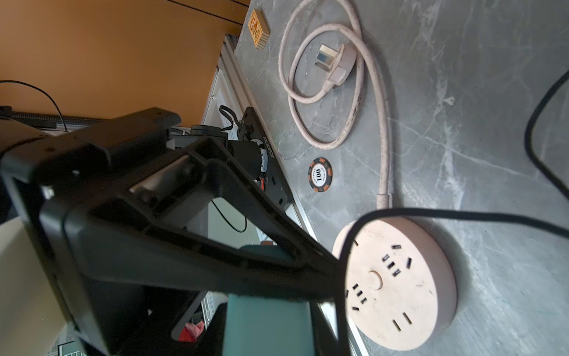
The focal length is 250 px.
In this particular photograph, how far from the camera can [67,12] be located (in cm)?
41.4

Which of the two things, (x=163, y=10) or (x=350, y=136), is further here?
(x=163, y=10)

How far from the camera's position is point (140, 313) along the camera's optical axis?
4.19 inches

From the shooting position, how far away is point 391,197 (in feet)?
0.78

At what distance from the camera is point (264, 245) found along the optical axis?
0.305 feet

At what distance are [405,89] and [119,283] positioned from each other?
0.795ft

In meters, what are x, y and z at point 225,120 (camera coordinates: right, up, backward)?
(-0.134, 0.120, -0.547)

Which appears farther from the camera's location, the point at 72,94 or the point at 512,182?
the point at 72,94

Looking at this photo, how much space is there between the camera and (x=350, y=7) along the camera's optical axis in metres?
0.26

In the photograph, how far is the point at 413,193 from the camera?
0.22m

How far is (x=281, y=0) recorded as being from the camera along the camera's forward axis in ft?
1.23

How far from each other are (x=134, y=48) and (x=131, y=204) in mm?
573

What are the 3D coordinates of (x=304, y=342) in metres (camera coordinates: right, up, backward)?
(0.005, -0.042, -0.069)

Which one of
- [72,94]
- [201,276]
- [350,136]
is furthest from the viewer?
[72,94]

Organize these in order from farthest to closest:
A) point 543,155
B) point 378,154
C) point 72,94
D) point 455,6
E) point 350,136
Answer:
point 72,94 > point 350,136 > point 378,154 > point 455,6 > point 543,155

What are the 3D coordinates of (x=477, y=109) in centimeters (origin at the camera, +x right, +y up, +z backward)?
(13.6, 4.5, -18.4)

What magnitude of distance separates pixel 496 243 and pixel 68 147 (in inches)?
9.51

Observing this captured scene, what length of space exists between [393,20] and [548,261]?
20.3 cm

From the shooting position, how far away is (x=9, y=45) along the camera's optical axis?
41.4cm

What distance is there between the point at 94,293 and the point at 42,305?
25 mm

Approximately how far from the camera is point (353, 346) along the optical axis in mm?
281

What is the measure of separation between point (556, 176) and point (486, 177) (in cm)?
3.2

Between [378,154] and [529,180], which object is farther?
[378,154]
